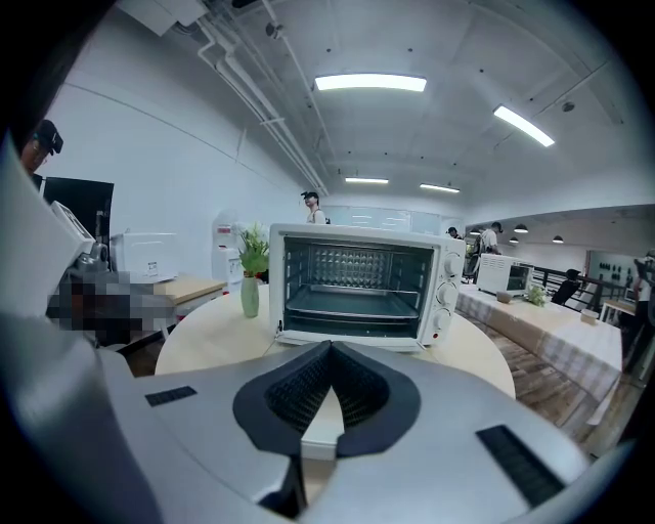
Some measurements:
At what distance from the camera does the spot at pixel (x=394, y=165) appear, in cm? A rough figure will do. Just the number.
438
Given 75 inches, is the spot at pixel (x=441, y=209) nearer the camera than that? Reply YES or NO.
NO.
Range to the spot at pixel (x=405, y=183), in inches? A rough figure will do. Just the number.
187
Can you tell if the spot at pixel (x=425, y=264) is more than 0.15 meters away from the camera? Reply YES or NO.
YES.
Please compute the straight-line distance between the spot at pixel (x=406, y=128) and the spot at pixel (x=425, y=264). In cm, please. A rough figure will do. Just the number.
434
